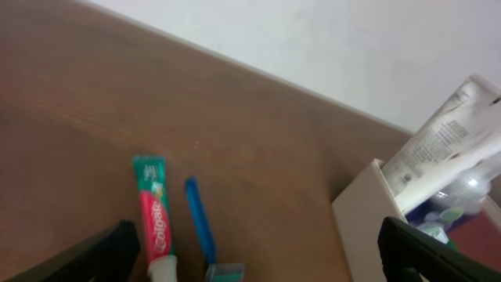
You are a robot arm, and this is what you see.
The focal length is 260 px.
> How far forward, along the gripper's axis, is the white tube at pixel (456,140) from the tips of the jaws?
132 mm
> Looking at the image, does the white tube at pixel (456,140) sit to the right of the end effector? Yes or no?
yes
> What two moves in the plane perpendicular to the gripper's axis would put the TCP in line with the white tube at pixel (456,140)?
right: 181 mm, down: 26 mm
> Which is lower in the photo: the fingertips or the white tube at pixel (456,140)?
the fingertips
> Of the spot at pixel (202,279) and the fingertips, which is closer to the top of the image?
the fingertips
